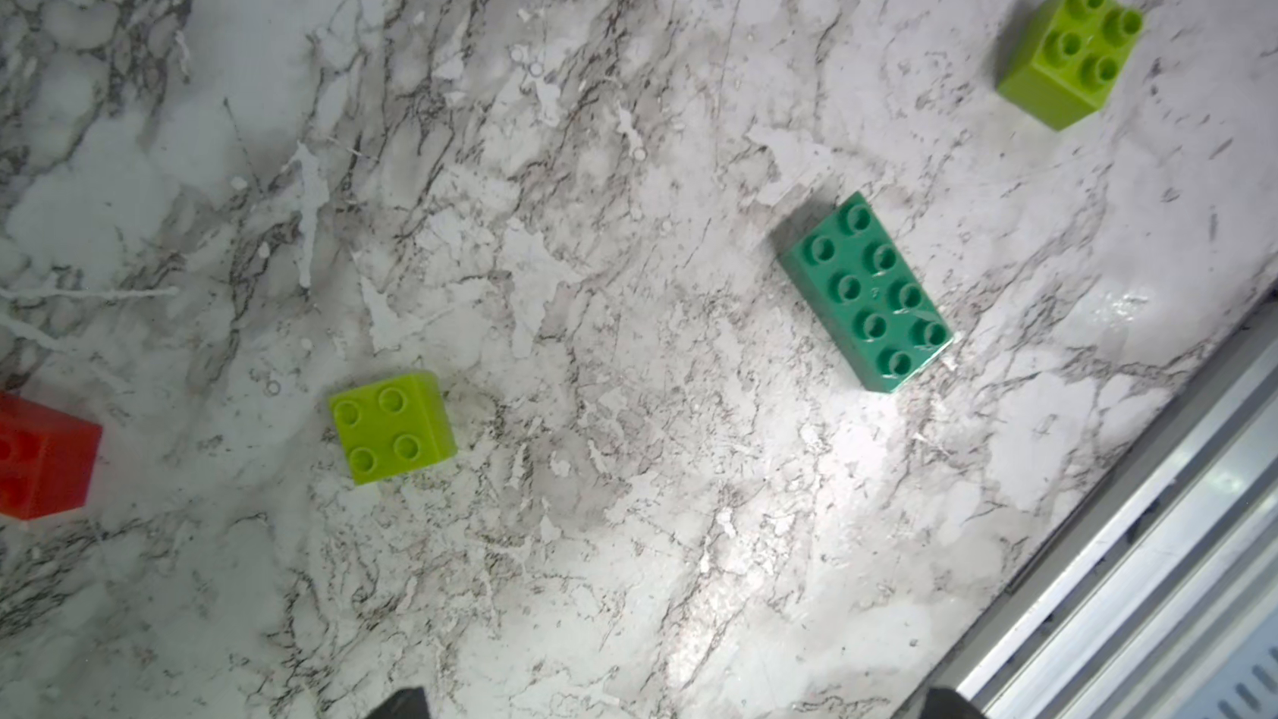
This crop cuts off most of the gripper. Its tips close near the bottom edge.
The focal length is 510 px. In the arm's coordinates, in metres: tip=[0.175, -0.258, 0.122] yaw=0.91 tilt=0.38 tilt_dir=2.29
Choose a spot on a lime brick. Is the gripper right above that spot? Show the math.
Lime brick: at (394, 429)
Spot straight below the gripper: (644, 529)
Error right in the picture ≈ -0.088 m
Error up in the picture ≈ 0.041 m
Picture right, in the arm's axes = (cos(yaw), sin(yaw)) = (cos(0.91), sin(0.91)) = (0.614, 0.790)
Picture up, in the arm's axes = (-sin(yaw), cos(yaw)) = (-0.790, 0.614)
Move = error right · picture right + error up · picture up = -0.088 · (0.614, 0.790) + 0.041 · (-0.790, 0.614) = (-0.086, -0.044) m
Target = tip + move = (0.175, -0.258) + (-0.086, -0.044) = (0.089, -0.302) m
Distance to move = √((-0.086)² + (-0.044)²) = 0.097 m
Lined up (within 0.02 m)? 0.097 ≥ 0.02, so no
